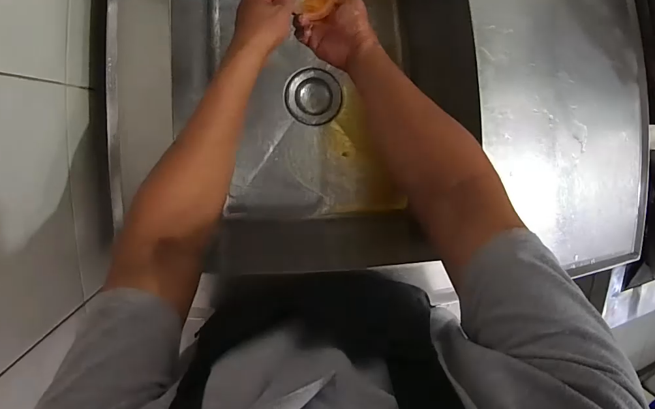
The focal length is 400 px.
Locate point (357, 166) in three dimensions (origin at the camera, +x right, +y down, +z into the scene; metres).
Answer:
(0.061, -0.077, 0.820)

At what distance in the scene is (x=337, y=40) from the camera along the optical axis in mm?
469

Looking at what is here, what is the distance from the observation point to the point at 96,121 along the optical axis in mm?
494

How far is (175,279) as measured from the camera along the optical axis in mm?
317

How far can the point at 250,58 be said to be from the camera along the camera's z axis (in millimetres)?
403

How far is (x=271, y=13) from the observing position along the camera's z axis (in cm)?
41.6

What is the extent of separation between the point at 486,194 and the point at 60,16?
1.717 ft

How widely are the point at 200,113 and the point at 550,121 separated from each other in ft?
1.624

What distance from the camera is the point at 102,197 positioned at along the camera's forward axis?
502mm

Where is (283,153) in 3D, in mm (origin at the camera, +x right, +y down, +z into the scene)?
(-87, -102, 790)

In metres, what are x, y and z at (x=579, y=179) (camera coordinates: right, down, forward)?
(0.417, -0.024, 0.560)

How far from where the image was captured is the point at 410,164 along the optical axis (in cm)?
37.6

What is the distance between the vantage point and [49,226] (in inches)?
15.32

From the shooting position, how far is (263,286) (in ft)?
1.639

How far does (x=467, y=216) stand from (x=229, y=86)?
0.871 feet
